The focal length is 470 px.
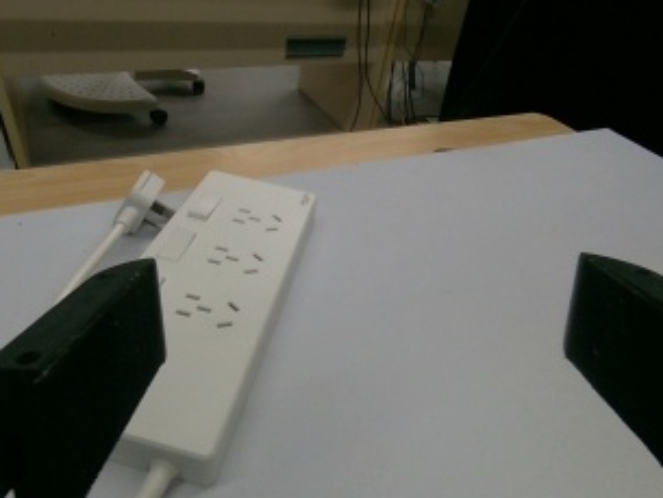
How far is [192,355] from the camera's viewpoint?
0.23 meters

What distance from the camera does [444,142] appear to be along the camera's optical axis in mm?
585

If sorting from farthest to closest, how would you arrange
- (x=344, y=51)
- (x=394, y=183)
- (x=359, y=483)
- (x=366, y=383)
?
(x=344, y=51) > (x=394, y=183) > (x=366, y=383) > (x=359, y=483)

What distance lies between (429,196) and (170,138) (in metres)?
1.48

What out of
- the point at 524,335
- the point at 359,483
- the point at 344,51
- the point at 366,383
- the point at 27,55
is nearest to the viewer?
the point at 359,483

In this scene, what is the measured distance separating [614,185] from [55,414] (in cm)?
57.6

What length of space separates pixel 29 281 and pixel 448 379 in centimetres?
25.8

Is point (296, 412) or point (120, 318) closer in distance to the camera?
point (120, 318)

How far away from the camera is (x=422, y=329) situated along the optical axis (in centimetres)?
30.3

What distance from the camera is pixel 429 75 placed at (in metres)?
2.34

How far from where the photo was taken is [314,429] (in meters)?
0.24

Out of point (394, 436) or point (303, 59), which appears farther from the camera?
point (303, 59)

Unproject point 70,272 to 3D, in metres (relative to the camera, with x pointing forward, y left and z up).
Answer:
(0.290, 0.165, -0.015)

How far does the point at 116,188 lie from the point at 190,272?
0.591 feet

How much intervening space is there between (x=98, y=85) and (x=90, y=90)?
0.134ft

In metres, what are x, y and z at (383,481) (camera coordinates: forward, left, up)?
(0.222, -0.024, -0.110)

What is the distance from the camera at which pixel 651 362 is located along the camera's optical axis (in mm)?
78

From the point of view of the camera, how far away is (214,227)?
1.014ft

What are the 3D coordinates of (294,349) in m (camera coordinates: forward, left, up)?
(0.273, 0.022, -0.058)

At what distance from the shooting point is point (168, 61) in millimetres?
1363

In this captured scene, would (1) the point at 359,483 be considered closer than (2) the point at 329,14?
Yes

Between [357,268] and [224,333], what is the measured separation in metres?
0.13

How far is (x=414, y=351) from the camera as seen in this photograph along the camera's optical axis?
28.8cm
